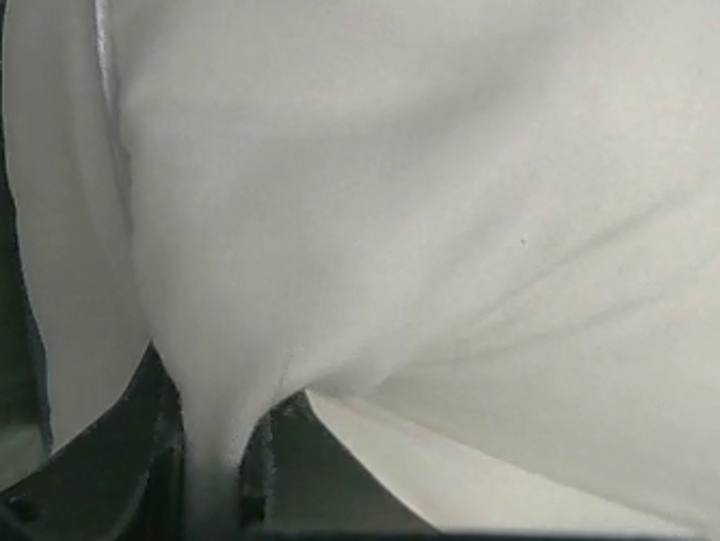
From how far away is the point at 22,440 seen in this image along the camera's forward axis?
28.2 centimetres

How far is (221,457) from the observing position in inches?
3.62

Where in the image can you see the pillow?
(489, 98)

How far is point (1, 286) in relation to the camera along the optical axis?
27.3cm

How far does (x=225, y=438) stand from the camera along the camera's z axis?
0.320 feet
